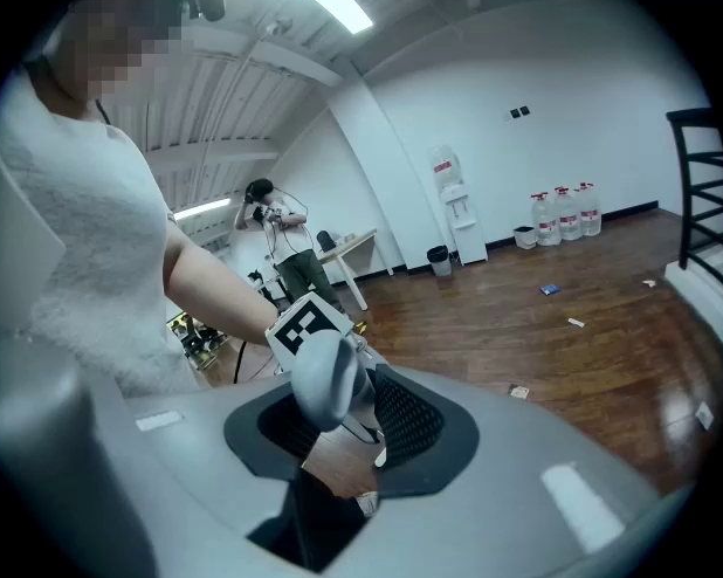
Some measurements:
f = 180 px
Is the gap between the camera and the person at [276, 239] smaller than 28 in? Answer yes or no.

no

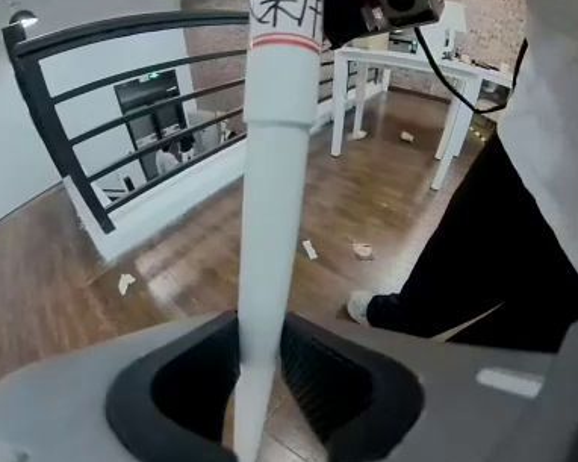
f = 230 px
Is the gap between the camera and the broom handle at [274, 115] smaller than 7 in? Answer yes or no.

yes

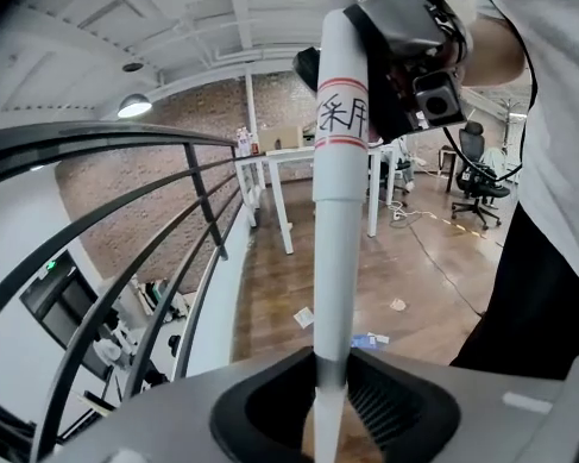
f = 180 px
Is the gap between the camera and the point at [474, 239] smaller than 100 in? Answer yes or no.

yes

